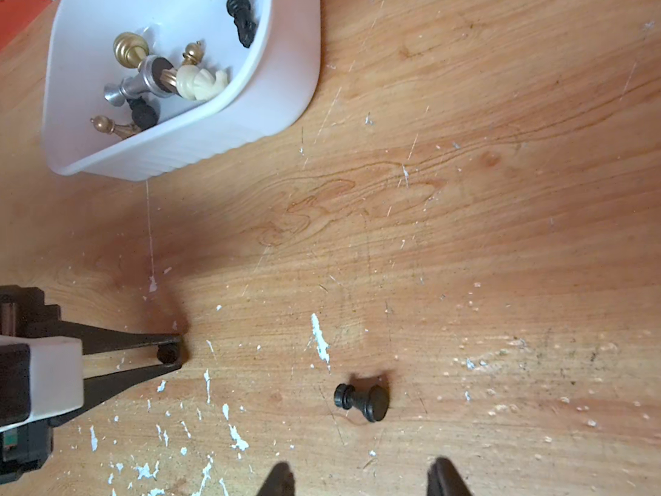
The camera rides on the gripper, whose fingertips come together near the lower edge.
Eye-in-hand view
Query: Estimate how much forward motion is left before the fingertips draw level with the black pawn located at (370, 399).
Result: 9.3 cm.
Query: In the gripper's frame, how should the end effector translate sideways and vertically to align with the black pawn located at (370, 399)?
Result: Right: 0.2 cm, down: 6.9 cm.
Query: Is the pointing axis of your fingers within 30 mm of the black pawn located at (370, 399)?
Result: No.
